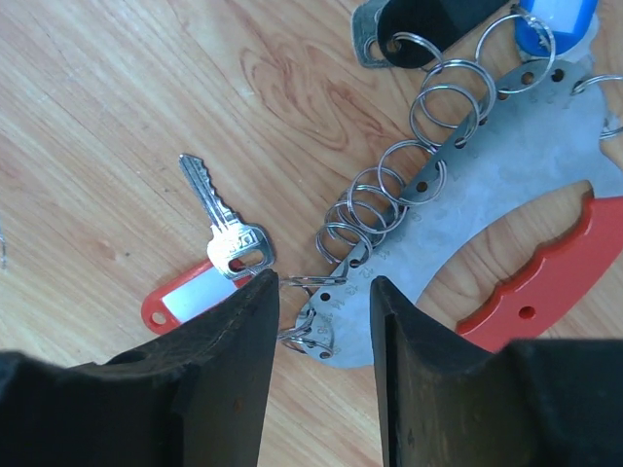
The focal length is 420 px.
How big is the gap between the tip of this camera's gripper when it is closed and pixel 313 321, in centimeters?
3.9

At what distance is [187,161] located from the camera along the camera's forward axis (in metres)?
0.16

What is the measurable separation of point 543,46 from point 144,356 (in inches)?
5.52

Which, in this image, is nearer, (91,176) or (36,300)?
(91,176)

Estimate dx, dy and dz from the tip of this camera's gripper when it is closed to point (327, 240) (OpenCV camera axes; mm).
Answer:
(2, -14, 17)

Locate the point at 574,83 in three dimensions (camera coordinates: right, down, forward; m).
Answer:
(0.087, -0.050, 0.132)

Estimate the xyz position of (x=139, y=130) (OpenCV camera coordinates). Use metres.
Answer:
(-0.061, -0.037, 0.153)

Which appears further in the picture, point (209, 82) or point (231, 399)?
point (209, 82)

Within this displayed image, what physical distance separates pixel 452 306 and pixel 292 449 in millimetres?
118

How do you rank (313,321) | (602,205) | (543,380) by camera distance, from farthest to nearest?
(313,321) → (602,205) → (543,380)

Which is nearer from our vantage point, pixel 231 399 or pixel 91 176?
pixel 231 399

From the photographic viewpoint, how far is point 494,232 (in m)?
0.16

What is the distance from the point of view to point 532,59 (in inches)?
5.13

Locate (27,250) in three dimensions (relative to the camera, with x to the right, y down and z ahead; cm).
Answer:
(-11.7, 0.7, 17.9)

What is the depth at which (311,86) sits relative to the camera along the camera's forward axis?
0.14 meters

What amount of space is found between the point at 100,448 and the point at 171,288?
13.4 cm

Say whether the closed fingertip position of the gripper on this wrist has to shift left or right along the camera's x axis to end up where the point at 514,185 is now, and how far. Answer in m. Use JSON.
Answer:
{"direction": "right", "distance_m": 0.070}

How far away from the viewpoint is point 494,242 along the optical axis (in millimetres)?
161

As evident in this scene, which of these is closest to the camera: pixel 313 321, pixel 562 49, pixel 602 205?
pixel 562 49

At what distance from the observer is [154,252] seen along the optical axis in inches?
6.88

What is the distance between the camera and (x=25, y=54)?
14.4 cm

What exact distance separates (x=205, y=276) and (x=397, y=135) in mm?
95

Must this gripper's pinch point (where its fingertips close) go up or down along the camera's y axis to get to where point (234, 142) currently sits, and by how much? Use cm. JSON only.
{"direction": "up", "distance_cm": 5.0}

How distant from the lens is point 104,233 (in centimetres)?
17.3

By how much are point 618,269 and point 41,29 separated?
230mm

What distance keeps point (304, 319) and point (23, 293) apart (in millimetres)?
123

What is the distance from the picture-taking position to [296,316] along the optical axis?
0.18 meters
